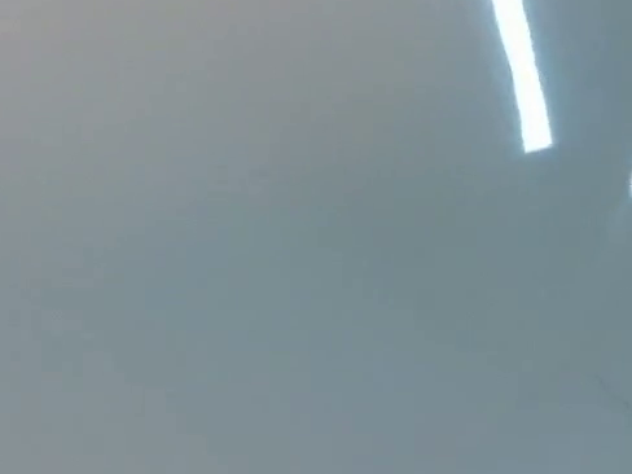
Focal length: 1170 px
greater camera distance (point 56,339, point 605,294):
point 56,339
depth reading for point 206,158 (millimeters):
161
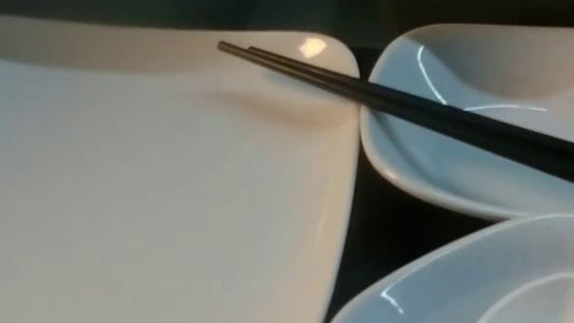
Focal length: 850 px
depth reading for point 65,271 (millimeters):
310
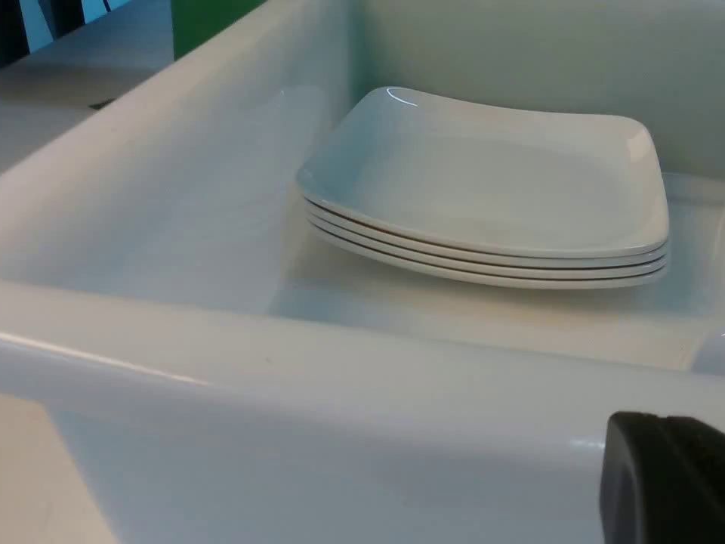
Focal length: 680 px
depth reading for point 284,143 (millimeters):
418
